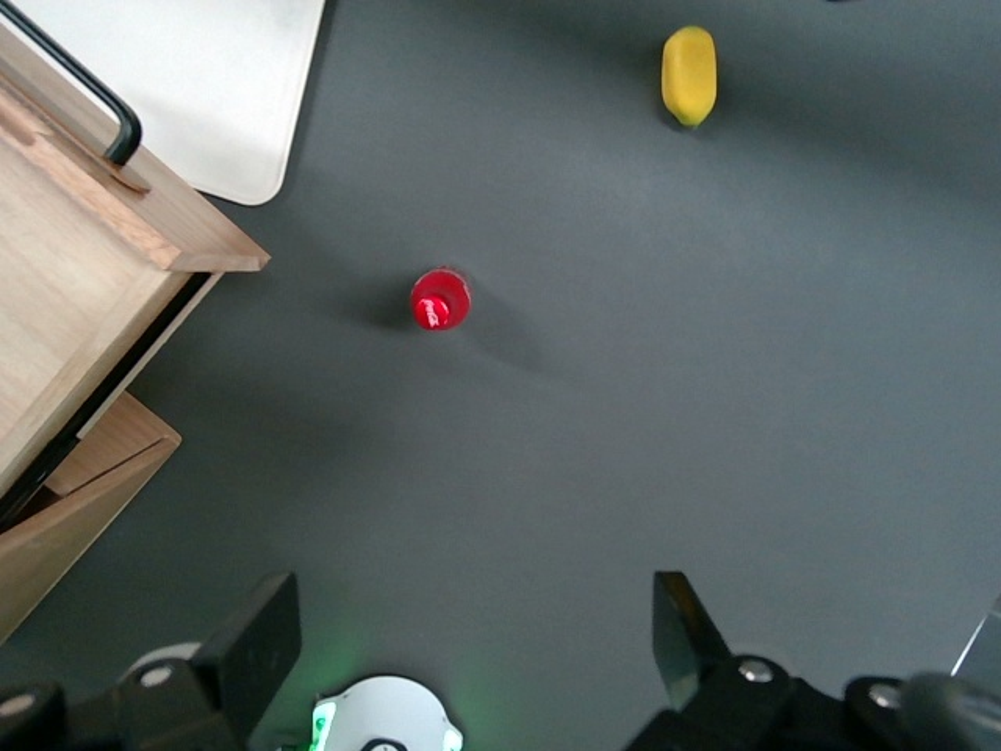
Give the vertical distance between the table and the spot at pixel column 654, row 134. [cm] Relative to the table, the height of the spot at pixel column 654, row 134 is 0.0 centimetres.
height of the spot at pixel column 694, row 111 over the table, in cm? The spot at pixel column 694, row 111 is 3.3 centimetres above the table.
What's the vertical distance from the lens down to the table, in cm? The lens's height over the table is 64.7 centimetres.
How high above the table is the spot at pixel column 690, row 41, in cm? The spot at pixel column 690, row 41 is 3.8 centimetres above the table.
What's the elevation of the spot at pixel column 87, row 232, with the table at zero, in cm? Relative to the table, the height of the spot at pixel column 87, row 232 is 25.0 centimetres.
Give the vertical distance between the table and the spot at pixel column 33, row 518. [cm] Relative to the table, the height of the spot at pixel column 33, row 518 is 22.6 centimetres.
